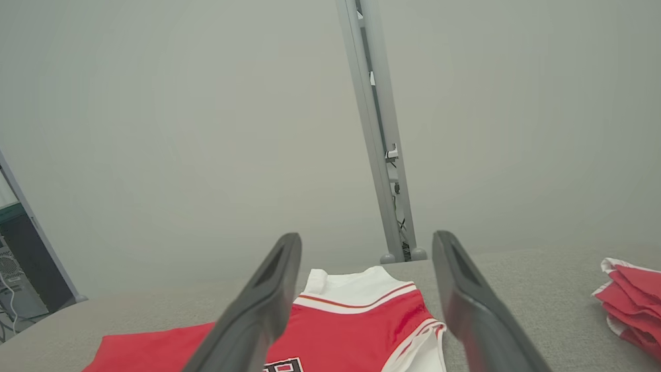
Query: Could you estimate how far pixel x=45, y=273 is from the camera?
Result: Estimated at 1322 millimeters.
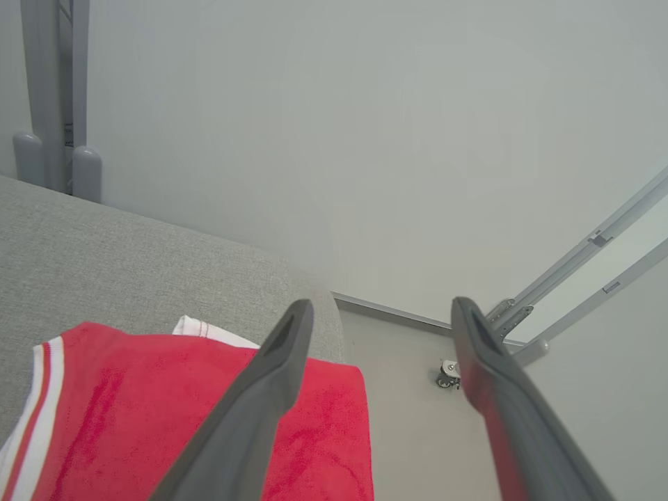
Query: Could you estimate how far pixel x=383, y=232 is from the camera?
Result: Estimated at 660 millimeters.
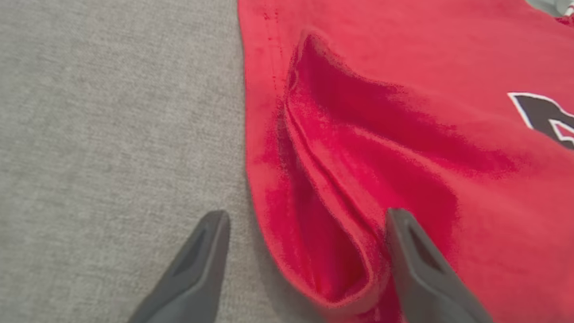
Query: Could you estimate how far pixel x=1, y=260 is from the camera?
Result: Estimated at 98 millimeters.
